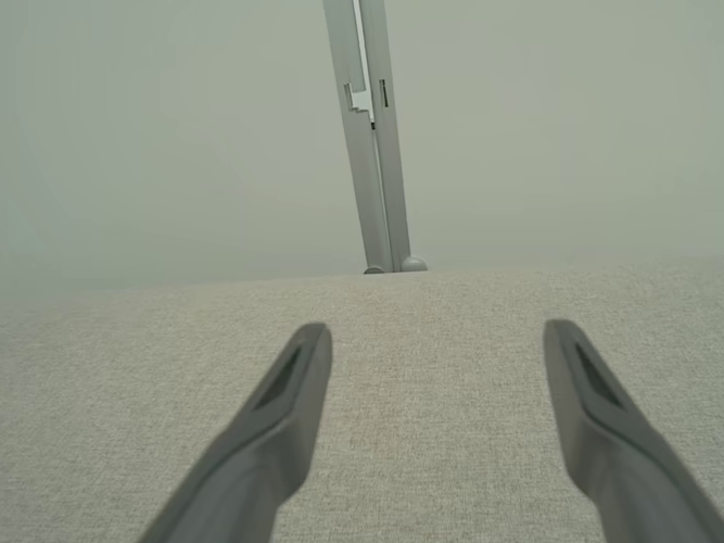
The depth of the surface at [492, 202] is 29.9 in.
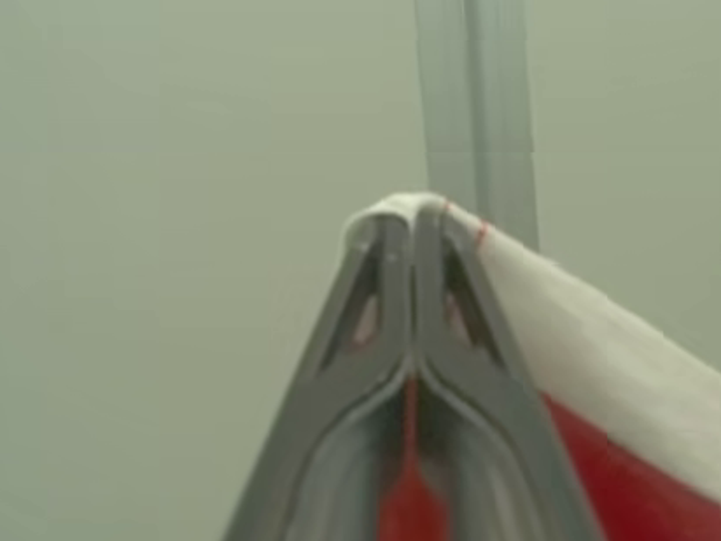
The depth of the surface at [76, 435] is 18.1 in.
